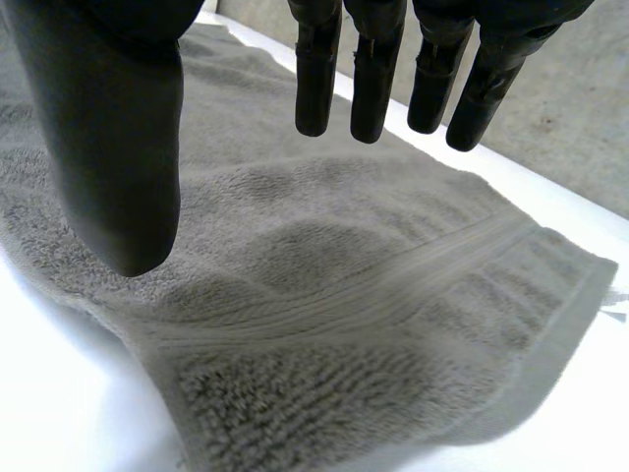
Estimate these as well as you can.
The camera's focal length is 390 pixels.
The offset in depth of point (532,94) relative to point (569,224) is 0.116 meters.
Measured from the camera, point (600,210) is 0.580 meters away.
Of point (599,117) and point (293,56), the one sitting further away is point (293,56).
Seen from the camera, point (265,17) lies at a depth of 0.872 meters.
The camera sees point (233,29) at a depth of 0.842 meters.
